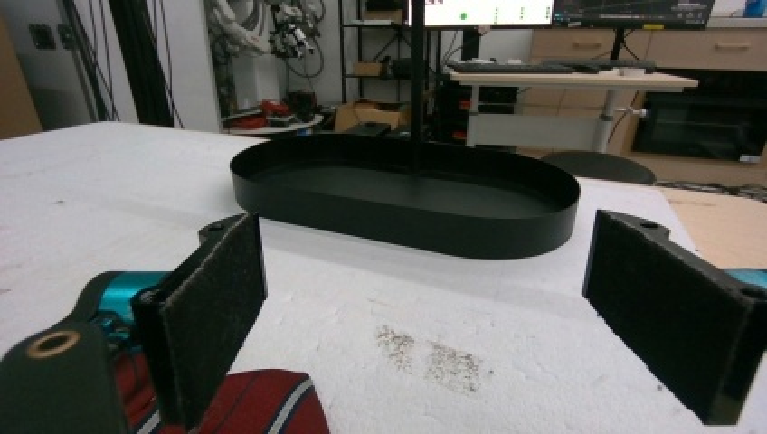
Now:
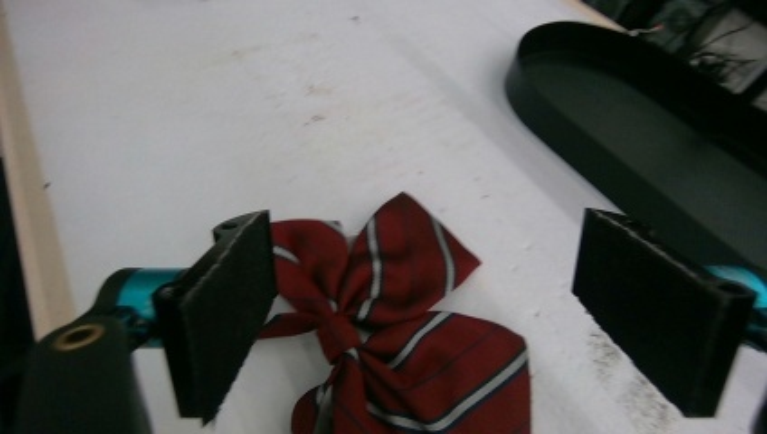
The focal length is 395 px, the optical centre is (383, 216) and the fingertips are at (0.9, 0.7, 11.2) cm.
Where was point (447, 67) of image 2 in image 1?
[175, 205]
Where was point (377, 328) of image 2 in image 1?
out of view
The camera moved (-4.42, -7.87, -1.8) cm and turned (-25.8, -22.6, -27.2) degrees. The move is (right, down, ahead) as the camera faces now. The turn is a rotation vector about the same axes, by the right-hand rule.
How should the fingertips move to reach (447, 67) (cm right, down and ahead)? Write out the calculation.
In image 1: (175, 205)
Lens distortion: small
Without the rotation = (175, 205) rotated by (25.8, 22.6, 27.2) degrees = (399, -38)
Shift in y = -38 - 67 = -105 px
Pixels from centre = -38 - 216 = -254 px
Depth = (focal length * move down - pixels from centre * move ahead) / shift = (395 * (-7.87) - (-254) * (-1.8)) / (-105) = (-3108.65 - 457.2) / (-105) = -3565.85 / (-105) = 34.0 cm
Right of the camera = (x - centre x) * depth / focal length = (447 - 383) * 34.0 / 395 = 5.5 cm
Down from the camera = (y - centre y) * depth / focal length = (67 - 216) * 34.0 / 395 = -12.8 cm
From the fingertips = (right, down, depth) - fingertips = (5.5, -12.8, 34.0) - (0.9, 0.7, 11.2) = (4.6, -13.5, 22.8) cm
Would closing now pinch that exact spot? no
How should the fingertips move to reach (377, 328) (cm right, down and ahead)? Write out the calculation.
In image 1: out of view, so can't triangulate
Depth ~ 18.7 cm
Right of the camera = (x - centre x) * depth / focal length = (377 - 383) * 18.7 / 395 = -0.3 cm
Down from the camera = (y - centre y) * depth / focal length = (328 - 216) * 18.7 / 395 = 5.3 cm
From the fingertips = (right, down, depth) - fingertips = (-0.3, 5.3, 18.7) - (0.9, 0.7, 11.2) = (-1.2, 4.6, 7.5) cm
Would closing now pinch that exact spot? no
